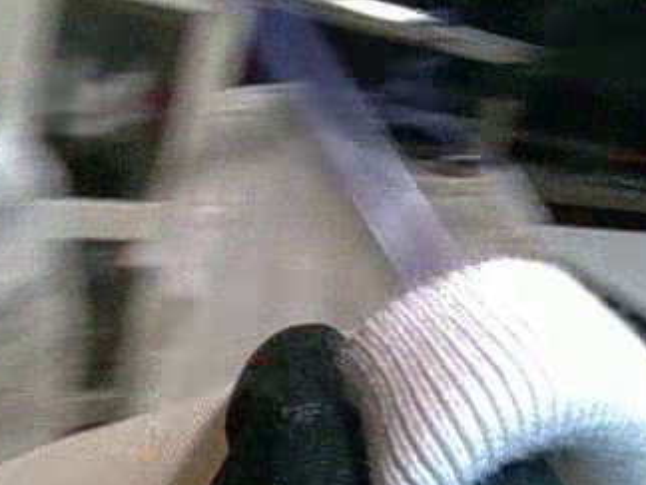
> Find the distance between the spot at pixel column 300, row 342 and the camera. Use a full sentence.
The spot at pixel column 300, row 342 has a depth from the camera of 7.5 cm.
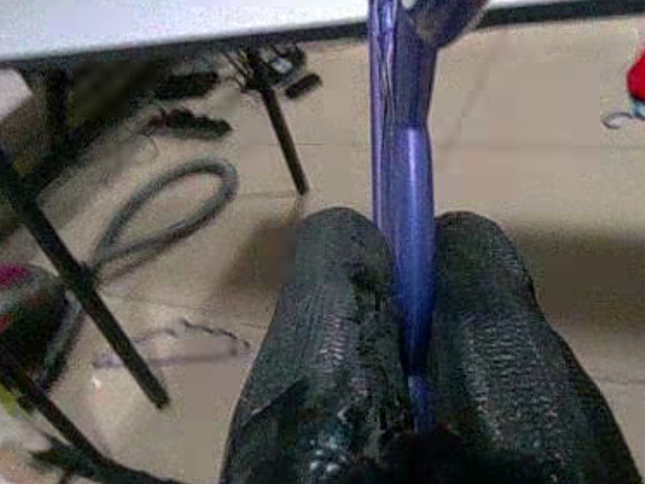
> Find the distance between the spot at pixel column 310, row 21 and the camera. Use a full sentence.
The spot at pixel column 310, row 21 has a depth from the camera of 48.5 cm.
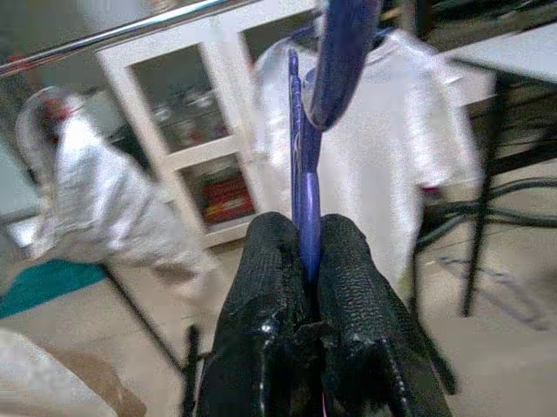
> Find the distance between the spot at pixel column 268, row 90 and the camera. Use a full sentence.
The spot at pixel column 268, row 90 has a depth from the camera of 67.6 cm.
